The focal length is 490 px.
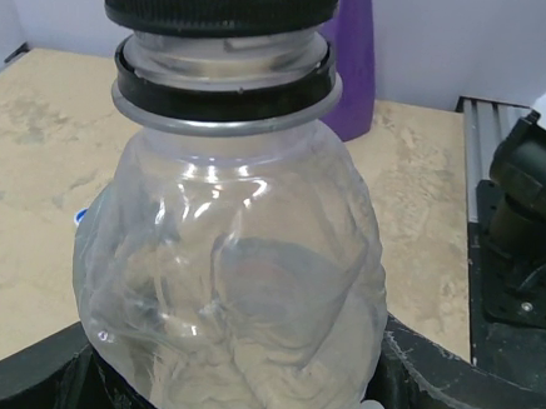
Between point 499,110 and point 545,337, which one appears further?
point 499,110

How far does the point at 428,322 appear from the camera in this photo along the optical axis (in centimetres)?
44.3

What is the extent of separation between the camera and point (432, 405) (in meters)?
0.067

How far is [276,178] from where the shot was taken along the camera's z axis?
0.237 feet

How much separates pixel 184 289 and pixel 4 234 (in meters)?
0.519

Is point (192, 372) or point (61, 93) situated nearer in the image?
point (192, 372)

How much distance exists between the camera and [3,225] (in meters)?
0.521

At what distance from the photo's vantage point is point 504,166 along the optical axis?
42.8 centimetres

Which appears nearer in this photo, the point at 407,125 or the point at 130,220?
the point at 130,220

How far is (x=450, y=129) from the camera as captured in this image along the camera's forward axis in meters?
0.674

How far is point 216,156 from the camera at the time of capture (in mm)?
70

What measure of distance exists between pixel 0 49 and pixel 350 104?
0.585m

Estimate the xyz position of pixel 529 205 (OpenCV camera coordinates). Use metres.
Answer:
(0.224, 0.001, 0.422)

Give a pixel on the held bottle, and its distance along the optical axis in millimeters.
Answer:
[233,287], 68 millimeters

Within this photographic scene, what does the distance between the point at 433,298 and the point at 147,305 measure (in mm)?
434

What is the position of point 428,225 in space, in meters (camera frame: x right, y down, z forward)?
(0.171, 0.024, 0.534)

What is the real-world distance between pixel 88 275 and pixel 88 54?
33.49 inches

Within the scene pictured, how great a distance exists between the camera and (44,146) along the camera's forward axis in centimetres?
62.4
